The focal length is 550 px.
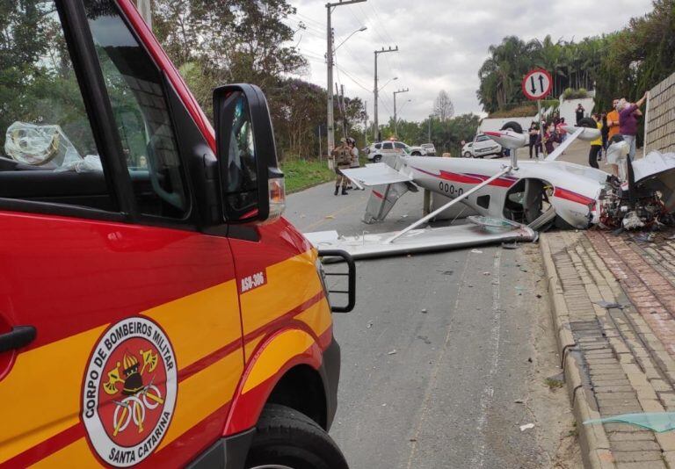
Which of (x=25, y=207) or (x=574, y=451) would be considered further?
(x=574, y=451)

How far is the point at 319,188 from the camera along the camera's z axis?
2252 cm

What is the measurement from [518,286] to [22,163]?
239 inches

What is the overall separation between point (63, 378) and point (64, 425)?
107 millimetres

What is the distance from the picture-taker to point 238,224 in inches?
72.5

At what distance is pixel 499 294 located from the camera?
21.2 feet

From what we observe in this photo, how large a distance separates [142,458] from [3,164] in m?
0.88

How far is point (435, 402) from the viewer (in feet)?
13.2

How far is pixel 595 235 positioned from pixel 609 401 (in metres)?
5.60

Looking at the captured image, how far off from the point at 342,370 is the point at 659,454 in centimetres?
245

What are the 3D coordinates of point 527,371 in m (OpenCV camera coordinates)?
(1.52, 1.10, 4.42)

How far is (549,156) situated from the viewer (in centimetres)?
1062

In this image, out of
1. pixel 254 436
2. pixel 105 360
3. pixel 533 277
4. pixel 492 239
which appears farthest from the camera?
pixel 492 239

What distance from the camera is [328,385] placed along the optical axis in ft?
8.45

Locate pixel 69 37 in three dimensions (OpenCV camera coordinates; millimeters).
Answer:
(-726, -535, 1496)

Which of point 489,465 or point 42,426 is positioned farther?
point 489,465

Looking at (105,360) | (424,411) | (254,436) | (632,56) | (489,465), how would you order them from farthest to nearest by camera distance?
(632,56), (424,411), (489,465), (254,436), (105,360)

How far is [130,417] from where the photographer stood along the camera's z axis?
1429 millimetres

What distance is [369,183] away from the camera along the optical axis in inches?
421

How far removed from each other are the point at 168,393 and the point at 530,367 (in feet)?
11.9

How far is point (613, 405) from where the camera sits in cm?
340

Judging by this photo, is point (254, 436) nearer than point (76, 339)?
No

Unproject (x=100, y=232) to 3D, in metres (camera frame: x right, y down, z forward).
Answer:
(-0.61, -0.01, 1.41)
